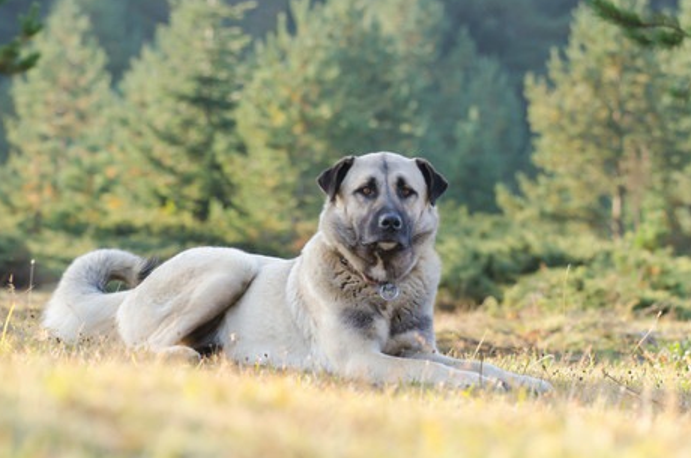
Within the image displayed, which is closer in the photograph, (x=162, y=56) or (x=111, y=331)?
(x=111, y=331)

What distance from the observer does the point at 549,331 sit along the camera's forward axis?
11984 mm

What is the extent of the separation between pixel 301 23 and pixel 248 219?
9137 millimetres

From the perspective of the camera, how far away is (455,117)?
4528cm

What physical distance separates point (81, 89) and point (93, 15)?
13.4 metres

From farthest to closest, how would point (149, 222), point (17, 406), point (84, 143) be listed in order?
point (84, 143), point (149, 222), point (17, 406)

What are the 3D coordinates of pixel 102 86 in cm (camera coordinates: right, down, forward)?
(-882, -520, 3772)

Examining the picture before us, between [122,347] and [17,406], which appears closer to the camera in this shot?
[17,406]

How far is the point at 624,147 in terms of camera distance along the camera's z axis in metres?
31.8

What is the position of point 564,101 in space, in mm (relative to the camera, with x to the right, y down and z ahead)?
(6889, -4026, 32176)

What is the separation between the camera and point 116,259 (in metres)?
8.08

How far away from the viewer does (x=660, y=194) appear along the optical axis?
31157 millimetres

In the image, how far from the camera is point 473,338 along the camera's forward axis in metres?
10.8

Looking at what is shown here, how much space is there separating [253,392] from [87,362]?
1.71 meters

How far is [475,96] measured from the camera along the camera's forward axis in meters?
45.4

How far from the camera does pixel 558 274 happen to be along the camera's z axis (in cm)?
1565

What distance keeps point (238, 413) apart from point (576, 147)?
97.3ft

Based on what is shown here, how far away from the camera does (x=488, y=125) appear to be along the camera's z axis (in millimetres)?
44297

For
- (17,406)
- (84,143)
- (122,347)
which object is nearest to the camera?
(17,406)

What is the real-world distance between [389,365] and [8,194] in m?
32.2

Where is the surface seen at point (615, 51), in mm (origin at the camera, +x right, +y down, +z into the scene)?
(8261, -5432, 31207)

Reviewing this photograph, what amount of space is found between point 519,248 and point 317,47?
15.6m

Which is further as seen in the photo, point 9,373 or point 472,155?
point 472,155
